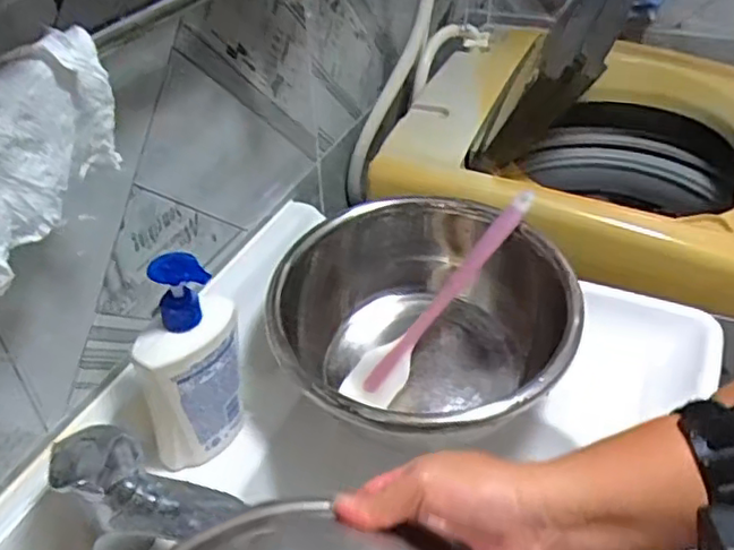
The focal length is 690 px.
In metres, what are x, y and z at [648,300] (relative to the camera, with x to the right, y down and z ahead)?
(0.280, 0.025, 0.690)

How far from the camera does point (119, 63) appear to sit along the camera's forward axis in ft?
1.725

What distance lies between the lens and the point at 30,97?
0.383 metres

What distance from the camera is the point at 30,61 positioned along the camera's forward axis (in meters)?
0.384

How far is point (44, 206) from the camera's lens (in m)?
0.411

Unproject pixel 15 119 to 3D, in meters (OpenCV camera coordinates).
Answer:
(-0.192, -0.085, 0.379)

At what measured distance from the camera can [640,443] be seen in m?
0.364

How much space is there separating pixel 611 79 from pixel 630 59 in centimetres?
4.3

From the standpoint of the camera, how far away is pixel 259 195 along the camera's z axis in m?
0.740

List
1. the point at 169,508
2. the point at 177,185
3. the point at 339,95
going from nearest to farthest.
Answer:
1. the point at 169,508
2. the point at 177,185
3. the point at 339,95

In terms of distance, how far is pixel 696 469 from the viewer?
0.337m

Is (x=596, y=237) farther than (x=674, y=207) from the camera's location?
No

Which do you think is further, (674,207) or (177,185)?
(674,207)

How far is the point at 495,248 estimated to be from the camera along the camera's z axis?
67.5cm

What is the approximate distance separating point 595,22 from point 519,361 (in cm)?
69.4

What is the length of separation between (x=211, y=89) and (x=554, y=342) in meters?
0.407

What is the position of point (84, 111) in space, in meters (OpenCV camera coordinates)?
(-0.171, -0.099, 0.420)

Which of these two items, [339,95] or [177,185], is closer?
[177,185]

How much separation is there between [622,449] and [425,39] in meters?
0.755

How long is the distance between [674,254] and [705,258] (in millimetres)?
30

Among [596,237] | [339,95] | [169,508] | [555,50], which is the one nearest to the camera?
[169,508]

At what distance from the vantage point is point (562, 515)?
34.7cm

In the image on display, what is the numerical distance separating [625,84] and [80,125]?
942 millimetres
